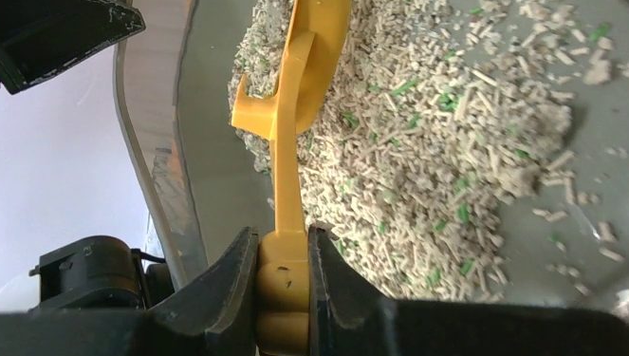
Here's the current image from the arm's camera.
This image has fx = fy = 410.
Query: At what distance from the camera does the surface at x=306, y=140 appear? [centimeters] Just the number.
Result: 25.6
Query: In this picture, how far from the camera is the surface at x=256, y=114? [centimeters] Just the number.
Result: 18.5
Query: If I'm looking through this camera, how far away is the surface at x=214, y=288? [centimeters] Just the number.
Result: 9.0
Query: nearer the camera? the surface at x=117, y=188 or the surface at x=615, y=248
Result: surface at x=615, y=248
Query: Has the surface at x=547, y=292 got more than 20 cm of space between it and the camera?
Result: no
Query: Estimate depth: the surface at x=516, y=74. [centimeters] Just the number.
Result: 15.5
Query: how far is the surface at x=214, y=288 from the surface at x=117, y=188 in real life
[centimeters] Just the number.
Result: 58.5
